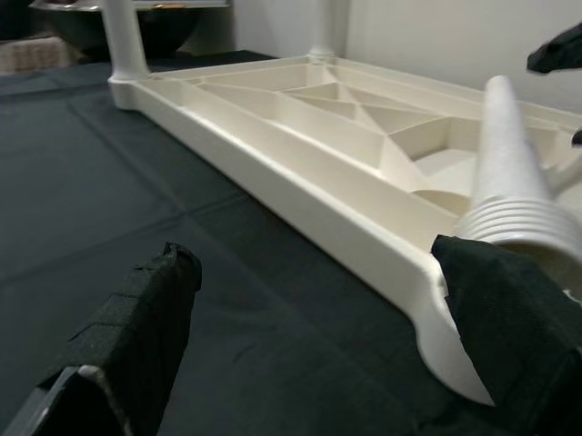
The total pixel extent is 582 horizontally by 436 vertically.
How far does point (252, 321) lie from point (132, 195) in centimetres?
16.4

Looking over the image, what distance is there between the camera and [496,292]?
7.5 centimetres

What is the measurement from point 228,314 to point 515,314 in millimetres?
147

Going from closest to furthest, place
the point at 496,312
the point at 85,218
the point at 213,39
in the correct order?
the point at 496,312 < the point at 85,218 < the point at 213,39

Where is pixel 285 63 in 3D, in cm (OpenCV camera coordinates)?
(-1.2, -23.9, 56.3)

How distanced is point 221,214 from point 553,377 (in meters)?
0.234

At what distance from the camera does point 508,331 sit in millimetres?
72

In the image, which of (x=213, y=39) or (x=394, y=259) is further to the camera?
(x=213, y=39)

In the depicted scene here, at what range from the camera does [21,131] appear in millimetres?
403

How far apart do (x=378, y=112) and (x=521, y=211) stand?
272mm

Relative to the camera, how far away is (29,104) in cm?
48.5

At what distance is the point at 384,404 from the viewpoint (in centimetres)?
15.2

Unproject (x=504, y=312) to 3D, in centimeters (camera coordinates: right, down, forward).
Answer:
(4.2, 1.8, 7.4)

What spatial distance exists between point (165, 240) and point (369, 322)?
14.1 centimetres

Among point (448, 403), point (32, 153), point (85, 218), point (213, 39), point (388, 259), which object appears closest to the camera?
point (448, 403)

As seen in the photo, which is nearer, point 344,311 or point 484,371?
point 484,371

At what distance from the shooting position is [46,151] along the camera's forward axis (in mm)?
358

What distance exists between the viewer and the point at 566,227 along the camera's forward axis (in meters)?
0.133

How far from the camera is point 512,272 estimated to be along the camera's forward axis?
7.3 cm

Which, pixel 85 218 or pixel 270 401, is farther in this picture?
pixel 85 218

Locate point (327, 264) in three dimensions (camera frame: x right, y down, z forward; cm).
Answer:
(2.1, 2.7, 22.6)

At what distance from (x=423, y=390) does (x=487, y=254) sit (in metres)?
0.101

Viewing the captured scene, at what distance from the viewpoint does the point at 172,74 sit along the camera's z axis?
0.472 metres
